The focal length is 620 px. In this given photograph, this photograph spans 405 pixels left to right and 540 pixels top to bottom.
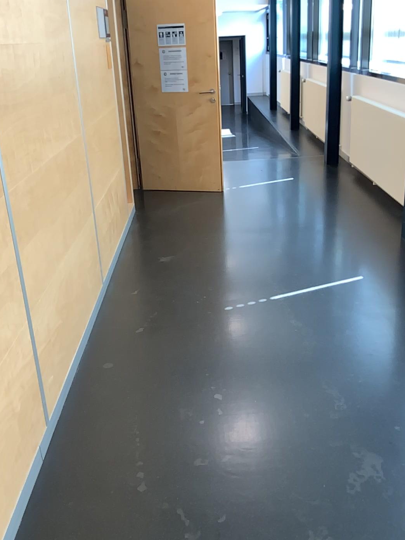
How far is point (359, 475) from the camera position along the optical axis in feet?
7.47

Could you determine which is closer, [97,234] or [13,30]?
[13,30]

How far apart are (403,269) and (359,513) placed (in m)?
2.50

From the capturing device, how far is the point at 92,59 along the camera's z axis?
4.13 m

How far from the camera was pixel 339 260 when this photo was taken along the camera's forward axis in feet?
14.7

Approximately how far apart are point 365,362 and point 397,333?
15.6 inches

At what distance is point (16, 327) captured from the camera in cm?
222

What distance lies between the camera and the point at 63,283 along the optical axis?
9.82 feet

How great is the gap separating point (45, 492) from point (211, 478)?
62 cm

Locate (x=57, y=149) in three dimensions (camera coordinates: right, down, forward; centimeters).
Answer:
(-70, -58, 300)

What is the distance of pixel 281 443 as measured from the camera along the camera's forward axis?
2.50 meters

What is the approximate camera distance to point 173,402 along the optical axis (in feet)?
9.27

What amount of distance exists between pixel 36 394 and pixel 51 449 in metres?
0.27

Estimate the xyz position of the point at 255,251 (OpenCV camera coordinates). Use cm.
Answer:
(40, -14, 475)

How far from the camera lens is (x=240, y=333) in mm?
3460

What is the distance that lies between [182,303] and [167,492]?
1743 millimetres

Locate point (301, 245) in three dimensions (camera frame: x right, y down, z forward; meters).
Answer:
(0.77, -0.19, 4.82)

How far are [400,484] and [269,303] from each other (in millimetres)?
1729

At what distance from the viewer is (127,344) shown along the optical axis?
11.1ft
